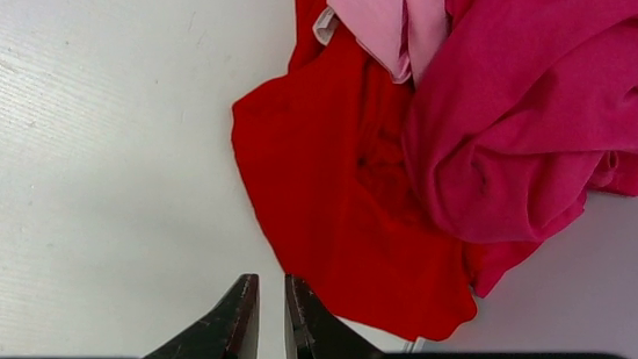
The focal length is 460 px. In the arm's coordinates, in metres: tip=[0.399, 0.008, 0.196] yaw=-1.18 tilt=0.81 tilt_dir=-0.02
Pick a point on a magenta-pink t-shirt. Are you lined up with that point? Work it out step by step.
Magenta-pink t-shirt: at (529, 107)
Spot straight below the gripper: (170, 219)
Gap right in the picture ≈ 0.193 m
Gap up in the picture ≈ 0.071 m
Picture right, in the arm's axes = (cos(yaw), sin(yaw)) = (cos(-1.18), sin(-1.18)) = (0.381, -0.925)
Picture up, in the arm's axes = (-sin(yaw), cos(yaw)) = (0.925, 0.381)
Move = gap right × picture right + gap up × picture up = 0.193 × (0.381, -0.925) + 0.071 × (0.925, 0.381) = (0.139, -0.151) m
Target = tip + move = (0.399, 0.008) + (0.139, -0.151) = (0.538, -0.143) m
Distance to move = √(0.139² + (-0.151)²) = 0.205 m
Lined up (within 0.02 m)? 0.205 ≥ 0.02, so no
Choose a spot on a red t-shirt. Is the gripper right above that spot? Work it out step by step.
Red t-shirt: at (361, 200)
Spot straight below the gripper: (170, 219)
Gap right in the picture ≈ 0.132 m
Gap up in the picture ≈ 0.011 m
Picture right, in the arm's axes = (cos(yaw), sin(yaw)) = (cos(-1.18), sin(-1.18)) = (0.381, -0.925)
Picture up, in the arm's axes = (-sin(yaw), cos(yaw)) = (0.925, 0.381)
Move = gap right × picture right + gap up × picture up = 0.132 × (0.381, -0.925) + 0.011 × (0.925, 0.381) = (0.060, -0.118) m
Target = tip + move = (0.399, 0.008) + (0.060, -0.118) = (0.459, -0.110) m
Distance to move = √(0.060² + (-0.118)²) = 0.132 m
Lined up (within 0.02 m)? 0.132 ≥ 0.02, so no
